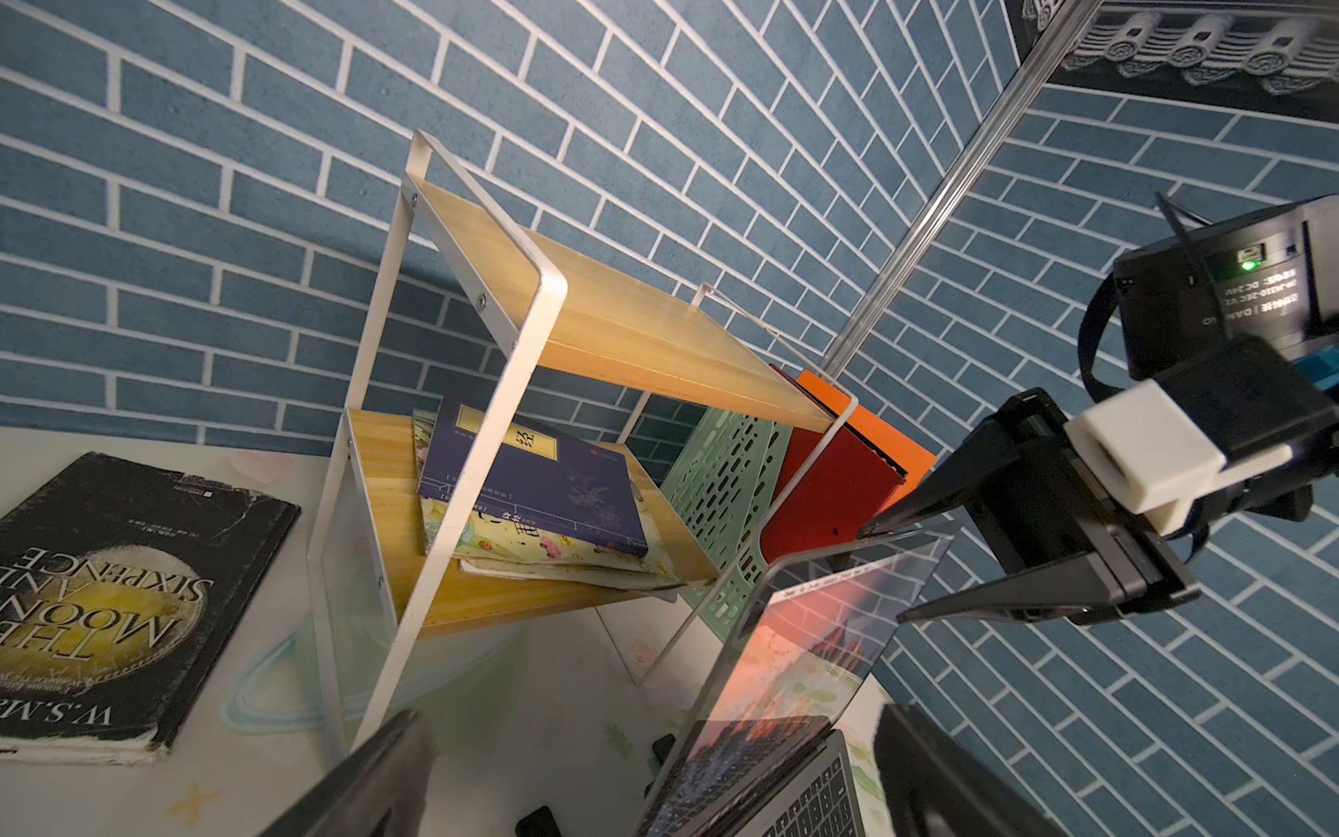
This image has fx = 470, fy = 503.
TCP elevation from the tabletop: 317 mm.
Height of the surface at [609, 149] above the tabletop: 415 mm.
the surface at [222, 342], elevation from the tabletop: 102 mm.
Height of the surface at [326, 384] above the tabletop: 78 mm.
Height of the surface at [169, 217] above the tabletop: 201 mm.
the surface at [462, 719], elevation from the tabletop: 0 mm.
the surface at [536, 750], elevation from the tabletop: 0 mm.
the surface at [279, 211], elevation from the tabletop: 234 mm.
